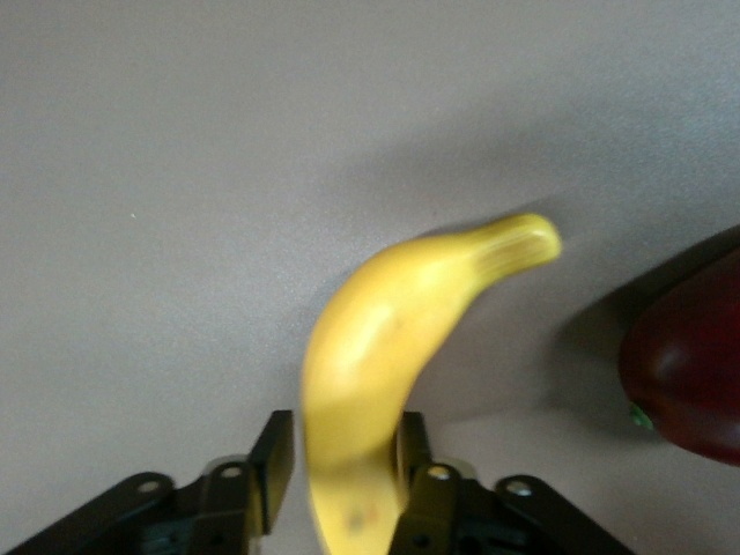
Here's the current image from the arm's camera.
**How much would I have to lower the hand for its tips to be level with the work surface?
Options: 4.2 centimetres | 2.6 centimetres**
2.6 centimetres

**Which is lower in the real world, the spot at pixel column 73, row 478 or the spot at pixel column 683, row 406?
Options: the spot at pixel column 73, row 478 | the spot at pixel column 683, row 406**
the spot at pixel column 73, row 478

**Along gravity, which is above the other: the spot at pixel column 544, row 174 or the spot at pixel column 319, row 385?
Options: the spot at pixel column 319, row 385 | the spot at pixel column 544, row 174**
the spot at pixel column 319, row 385

